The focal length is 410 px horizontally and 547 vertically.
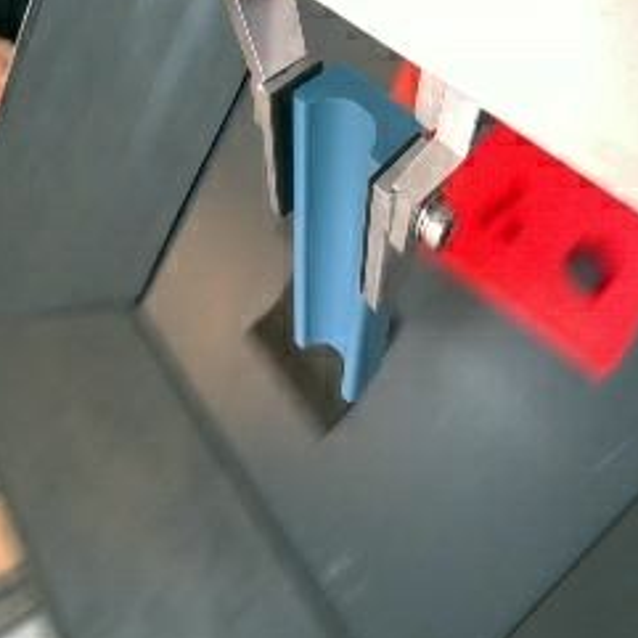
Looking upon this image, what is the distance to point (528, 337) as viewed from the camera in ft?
1.17

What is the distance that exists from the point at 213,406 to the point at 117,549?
15.1cm

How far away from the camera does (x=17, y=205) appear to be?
19.40 inches

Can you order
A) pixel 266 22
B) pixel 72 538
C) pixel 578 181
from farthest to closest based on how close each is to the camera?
pixel 72 538 → pixel 578 181 → pixel 266 22

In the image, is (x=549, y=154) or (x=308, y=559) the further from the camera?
(x=308, y=559)

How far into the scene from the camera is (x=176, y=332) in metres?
0.53

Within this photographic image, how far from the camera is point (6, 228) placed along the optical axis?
0.50 m

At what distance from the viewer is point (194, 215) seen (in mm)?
522

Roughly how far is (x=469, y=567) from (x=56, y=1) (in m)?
0.59

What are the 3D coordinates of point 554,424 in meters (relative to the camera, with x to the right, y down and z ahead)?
(0.199, 0.067, 0.348)

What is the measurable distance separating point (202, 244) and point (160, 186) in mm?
75

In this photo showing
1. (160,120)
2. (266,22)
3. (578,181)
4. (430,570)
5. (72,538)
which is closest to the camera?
(266,22)

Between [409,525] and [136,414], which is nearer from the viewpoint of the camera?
[409,525]

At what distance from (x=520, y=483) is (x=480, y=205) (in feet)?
0.60

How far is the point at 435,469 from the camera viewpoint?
0.39m

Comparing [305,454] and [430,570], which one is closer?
[430,570]

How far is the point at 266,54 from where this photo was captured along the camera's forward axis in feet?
0.40

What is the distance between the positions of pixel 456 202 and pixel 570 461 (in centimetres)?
18.8

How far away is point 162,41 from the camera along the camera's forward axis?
1.500 feet

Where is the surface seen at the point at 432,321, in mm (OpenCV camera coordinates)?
(108, 2, 392)

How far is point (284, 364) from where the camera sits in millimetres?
429

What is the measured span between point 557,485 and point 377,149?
0.33 meters

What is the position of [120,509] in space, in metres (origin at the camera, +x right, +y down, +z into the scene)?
(-0.218, 0.157, 0.451)
